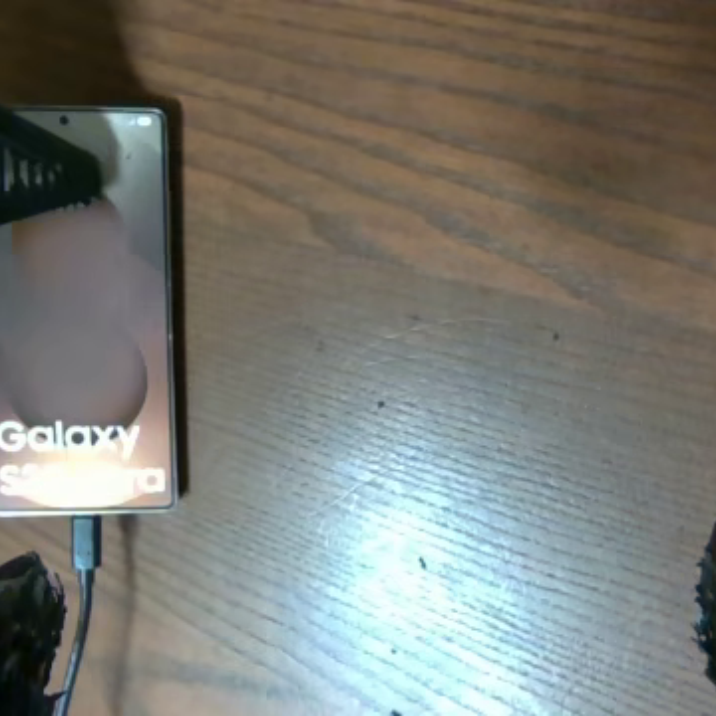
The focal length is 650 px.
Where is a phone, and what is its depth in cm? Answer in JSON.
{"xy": [72, 267], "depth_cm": 26.0}
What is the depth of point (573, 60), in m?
0.206
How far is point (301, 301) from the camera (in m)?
0.247
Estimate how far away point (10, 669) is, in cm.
8.4
